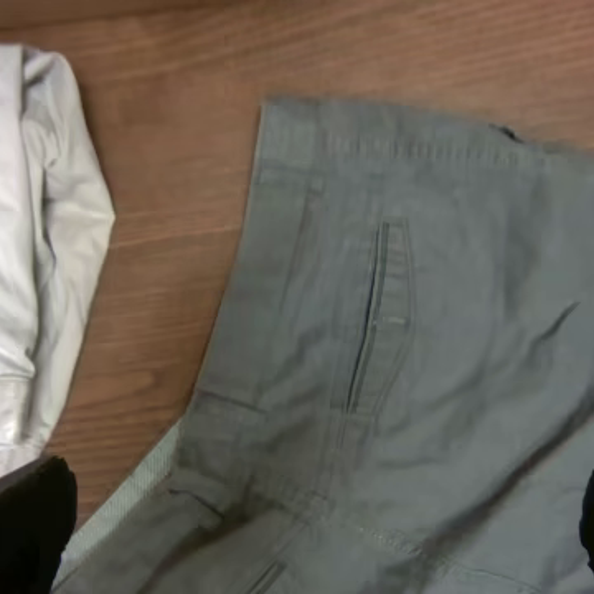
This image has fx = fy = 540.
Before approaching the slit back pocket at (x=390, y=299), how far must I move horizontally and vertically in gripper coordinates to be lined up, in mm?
Shift 40mm right and 92mm down.
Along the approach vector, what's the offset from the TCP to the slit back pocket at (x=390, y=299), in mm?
That'd be 263mm.
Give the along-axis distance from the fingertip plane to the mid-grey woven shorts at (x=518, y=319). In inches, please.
10.1in in the pointing direction.
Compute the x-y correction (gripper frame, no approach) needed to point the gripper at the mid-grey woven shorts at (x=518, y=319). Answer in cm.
Move the gripper 13.0cm right and 10.5cm down.
